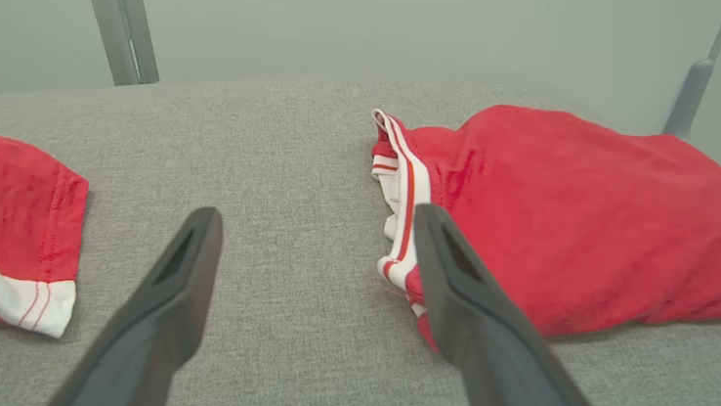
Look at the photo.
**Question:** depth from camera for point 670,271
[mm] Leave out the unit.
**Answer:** 240

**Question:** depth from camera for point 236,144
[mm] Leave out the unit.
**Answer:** 332

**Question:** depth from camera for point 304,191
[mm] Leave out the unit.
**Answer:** 296

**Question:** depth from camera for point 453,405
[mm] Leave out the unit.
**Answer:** 202

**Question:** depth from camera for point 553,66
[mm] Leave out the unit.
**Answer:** 807

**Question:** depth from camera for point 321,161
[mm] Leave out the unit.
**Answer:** 323

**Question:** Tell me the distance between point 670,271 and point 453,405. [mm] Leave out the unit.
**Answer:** 123

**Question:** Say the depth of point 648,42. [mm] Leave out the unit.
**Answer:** 827

